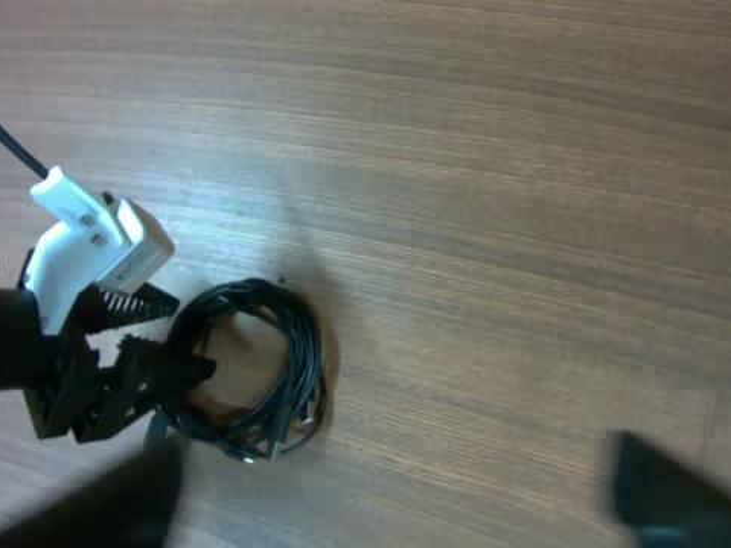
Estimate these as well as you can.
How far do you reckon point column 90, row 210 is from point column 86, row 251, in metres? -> 0.02 metres.
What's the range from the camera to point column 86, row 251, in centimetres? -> 28 centimetres.
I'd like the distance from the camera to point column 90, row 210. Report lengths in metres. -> 0.27 metres.
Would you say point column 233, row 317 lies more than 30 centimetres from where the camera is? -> Yes.
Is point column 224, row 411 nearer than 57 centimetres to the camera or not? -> Yes.
